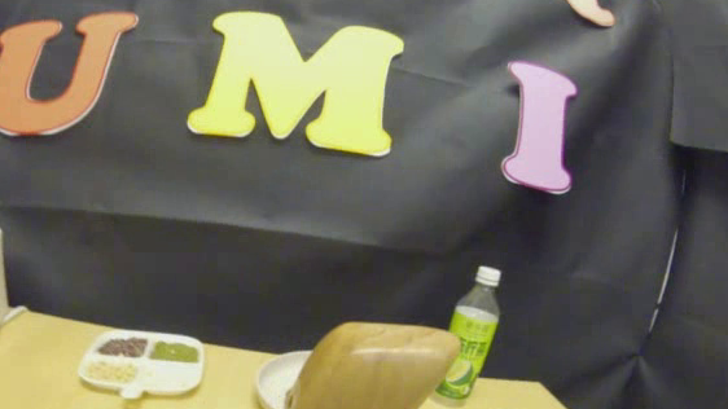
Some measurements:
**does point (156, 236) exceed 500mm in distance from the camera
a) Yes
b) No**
a

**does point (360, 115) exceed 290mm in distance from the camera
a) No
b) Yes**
b

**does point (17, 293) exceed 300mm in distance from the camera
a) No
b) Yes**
b

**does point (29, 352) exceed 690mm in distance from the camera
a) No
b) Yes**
a

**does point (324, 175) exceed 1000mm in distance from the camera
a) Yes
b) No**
b

